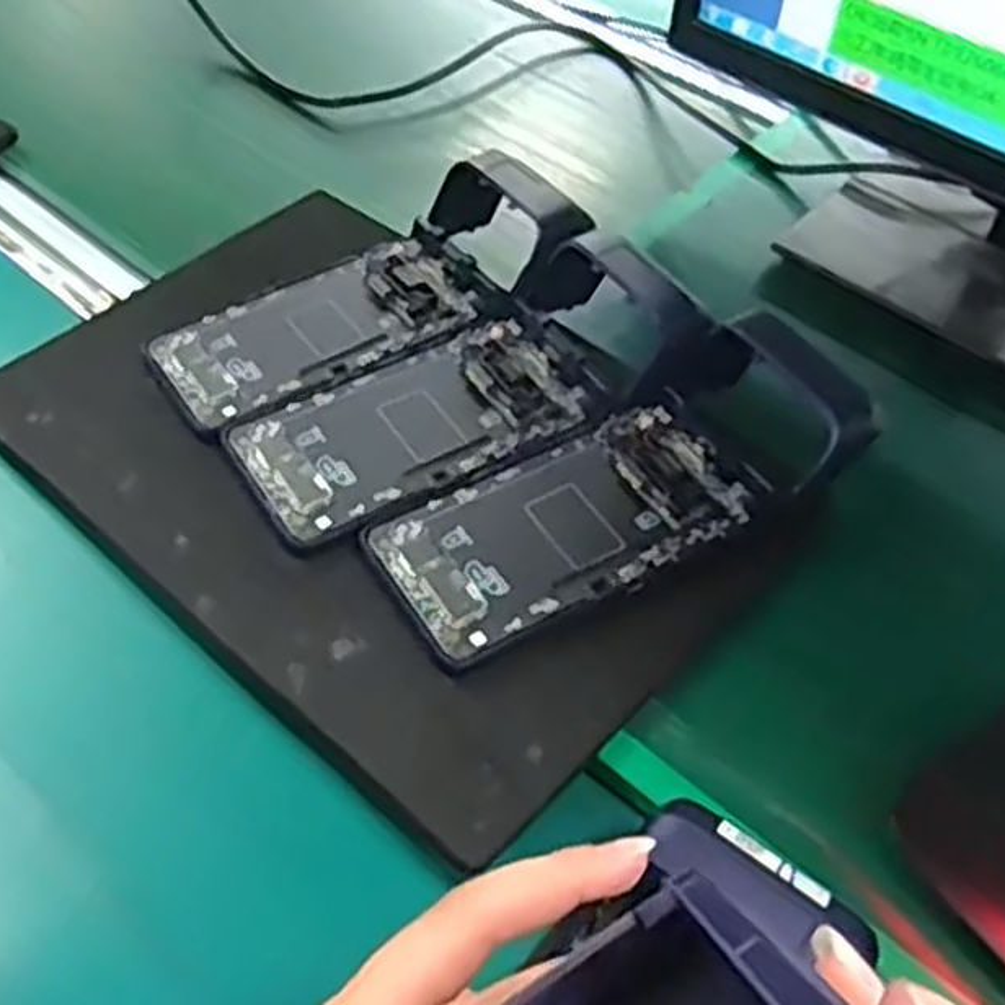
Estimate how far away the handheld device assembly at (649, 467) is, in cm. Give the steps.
Edges: (410, 620), (838, 367)
True size: about 21.2 cm
Size in the image = sqrt((838 - 410)^2 + (620 - 367)^2) = 497 px
Focal length: about 1130 px
Distance = focal length * true size / size in the image = 1130 * 21.2 / 497 = 48.2 cm
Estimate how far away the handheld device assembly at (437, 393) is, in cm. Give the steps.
Edges: (264, 510), (672, 282)
True size: about 21.1 cm
Size in the image = sqrt((672 - 264)^2 + (510 - 282)^2) = 467 px
Distance = focal length * true size / size in the image = 1130 * 21.1 / 467 = 51.1 cm
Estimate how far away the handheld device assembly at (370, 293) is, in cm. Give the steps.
Edges: (182, 409), (557, 190)
True size: about 21.4 cm
Size in the image = sqrt((557 - 182)^2 + (409 - 190)^2) = 434 px
Distance = focal length * true size / size in the image = 1130 * 21.4 / 434 = 55.7 cm
